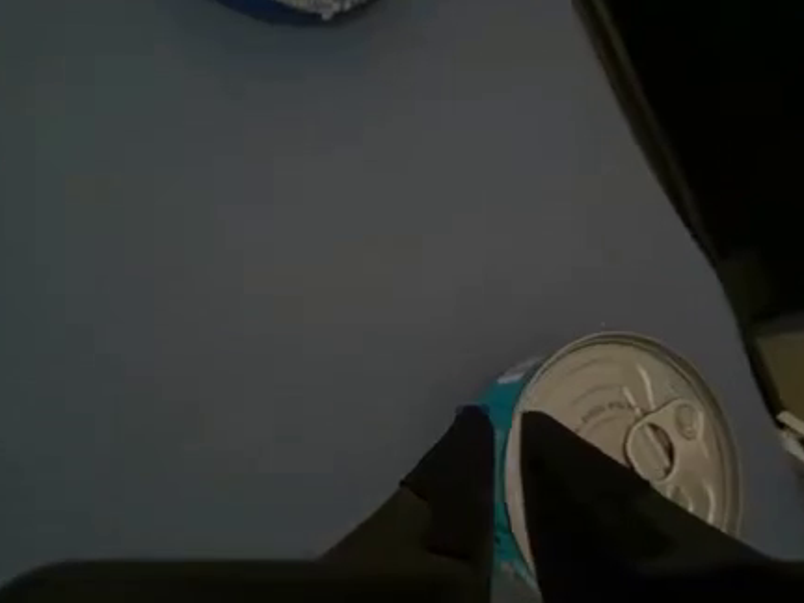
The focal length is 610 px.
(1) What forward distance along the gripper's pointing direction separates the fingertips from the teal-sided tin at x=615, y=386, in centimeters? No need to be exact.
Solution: Roughly 7 cm ahead of the tips.
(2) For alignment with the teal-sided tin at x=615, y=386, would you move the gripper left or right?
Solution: Right.
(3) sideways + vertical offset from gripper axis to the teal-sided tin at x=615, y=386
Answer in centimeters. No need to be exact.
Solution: Go 4 cm to the right and 2 cm down.
